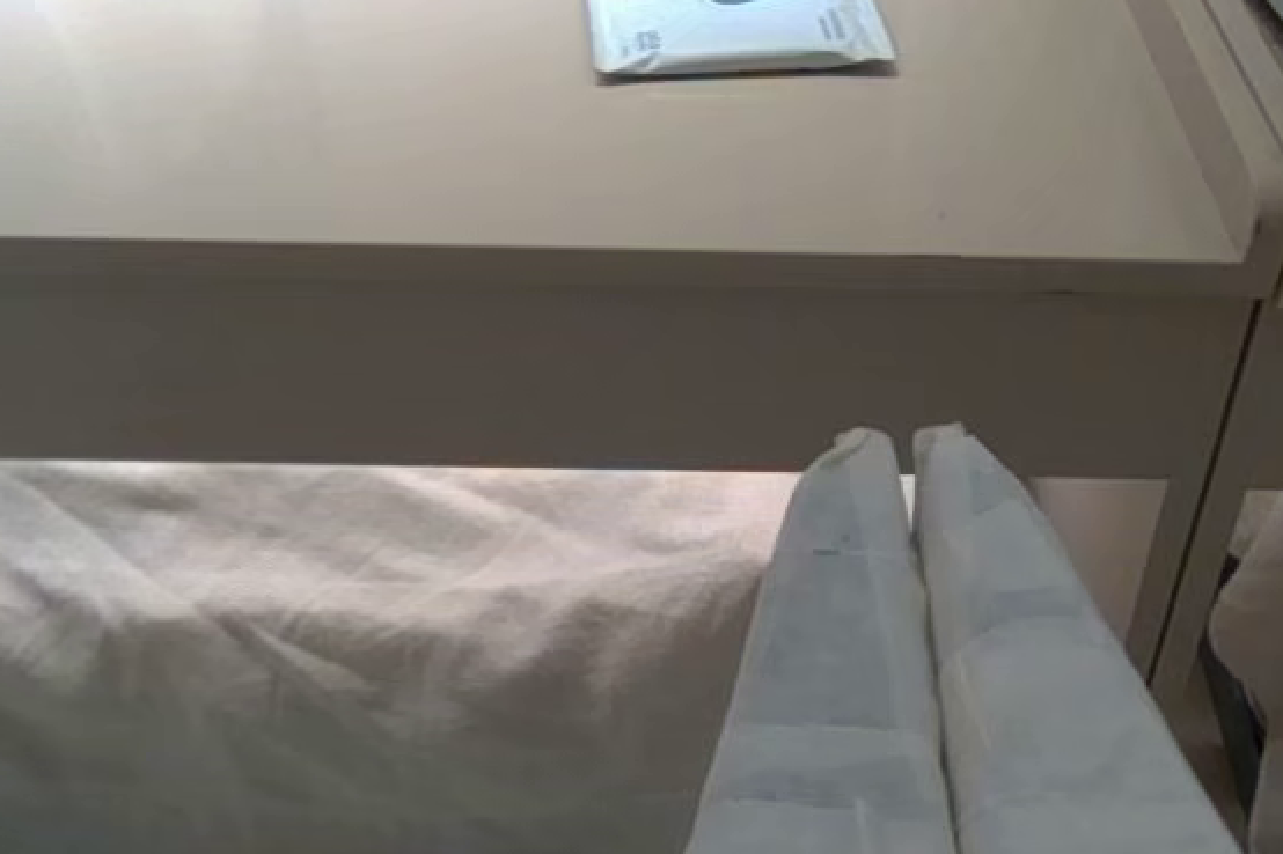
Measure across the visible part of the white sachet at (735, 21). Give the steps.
True span ~ 12.3 cm
Edge pixels: (591, 30), (878, 14)
Apparent span = sqrt((878 - 591)**2 + (30 - 14)**2) = 287 px
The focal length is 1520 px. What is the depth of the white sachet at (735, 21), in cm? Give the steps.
Depth = focal length * true span / apparent span = 1520 * 12.3 / 287 = 65.1 cm
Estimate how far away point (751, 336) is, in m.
0.55
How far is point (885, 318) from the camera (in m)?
0.54
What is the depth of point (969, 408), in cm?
56.9
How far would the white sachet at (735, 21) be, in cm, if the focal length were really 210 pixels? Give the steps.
Depth = focal length * true span / apparent span = 210 * 12.3 / 287 = 9.0 cm
